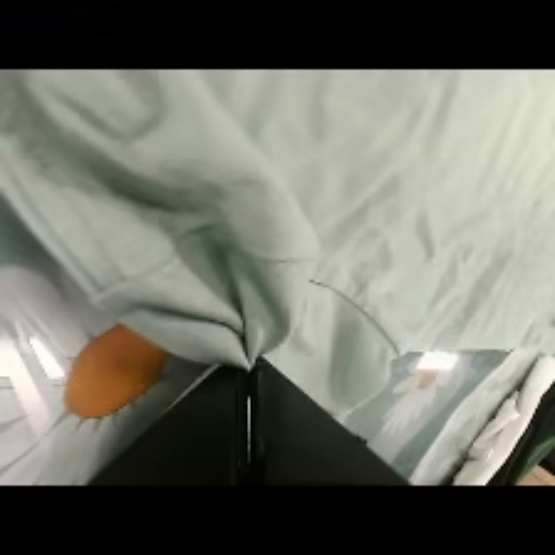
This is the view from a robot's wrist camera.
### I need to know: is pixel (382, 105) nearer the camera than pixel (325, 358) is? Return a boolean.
True

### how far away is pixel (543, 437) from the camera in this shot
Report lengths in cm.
76.9

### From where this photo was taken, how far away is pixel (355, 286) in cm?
26.6

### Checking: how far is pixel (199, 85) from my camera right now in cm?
14.8

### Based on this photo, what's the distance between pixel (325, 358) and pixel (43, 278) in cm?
16.5

